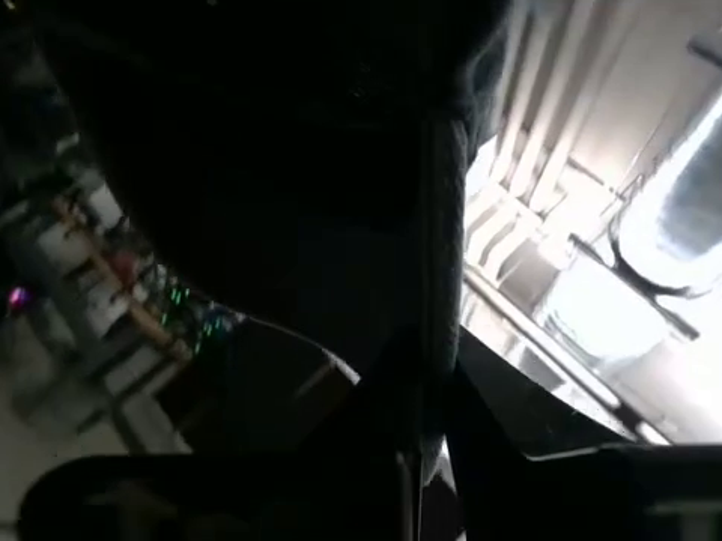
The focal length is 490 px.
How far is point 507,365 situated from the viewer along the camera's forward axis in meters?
0.082

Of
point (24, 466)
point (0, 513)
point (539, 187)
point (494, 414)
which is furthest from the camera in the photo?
point (539, 187)

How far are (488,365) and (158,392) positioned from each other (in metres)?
5.025

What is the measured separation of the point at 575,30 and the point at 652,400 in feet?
7.370

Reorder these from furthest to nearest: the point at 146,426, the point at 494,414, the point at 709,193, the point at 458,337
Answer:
1. the point at 146,426
2. the point at 709,193
3. the point at 458,337
4. the point at 494,414

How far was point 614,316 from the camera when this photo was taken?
2.684m

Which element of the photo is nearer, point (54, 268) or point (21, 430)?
point (21, 430)

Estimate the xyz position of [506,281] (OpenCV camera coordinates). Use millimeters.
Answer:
(1006, 78, 3332)

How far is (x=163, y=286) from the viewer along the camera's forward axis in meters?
3.650

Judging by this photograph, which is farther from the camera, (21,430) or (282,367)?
(282,367)

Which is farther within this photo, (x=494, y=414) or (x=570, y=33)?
(x=570, y=33)

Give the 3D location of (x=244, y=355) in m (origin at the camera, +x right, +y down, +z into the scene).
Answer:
(-1.103, 0.812, 4.760)

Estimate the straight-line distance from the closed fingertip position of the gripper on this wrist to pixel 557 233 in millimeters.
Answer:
3220

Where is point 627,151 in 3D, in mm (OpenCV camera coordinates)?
(1398, -626, 2465)

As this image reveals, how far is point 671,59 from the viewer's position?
210.9 centimetres

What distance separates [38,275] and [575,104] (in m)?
3.330

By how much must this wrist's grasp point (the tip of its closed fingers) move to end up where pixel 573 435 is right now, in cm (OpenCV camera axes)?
(0.9, 0.2, -4.9)

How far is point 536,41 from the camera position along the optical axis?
2542 millimetres

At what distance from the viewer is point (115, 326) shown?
3304 mm

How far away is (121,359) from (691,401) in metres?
3.711

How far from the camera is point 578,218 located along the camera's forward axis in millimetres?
2890

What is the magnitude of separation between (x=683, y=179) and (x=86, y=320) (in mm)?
3379

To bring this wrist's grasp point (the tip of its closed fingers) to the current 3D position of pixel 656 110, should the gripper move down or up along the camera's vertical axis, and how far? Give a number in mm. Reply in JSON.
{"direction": "up", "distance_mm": 792}

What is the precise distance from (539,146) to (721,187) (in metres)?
1.175

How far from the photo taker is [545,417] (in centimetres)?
6.4

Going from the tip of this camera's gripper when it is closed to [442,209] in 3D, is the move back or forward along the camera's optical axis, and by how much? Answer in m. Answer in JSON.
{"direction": "back", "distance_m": 0.020}

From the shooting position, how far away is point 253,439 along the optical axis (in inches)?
182.41
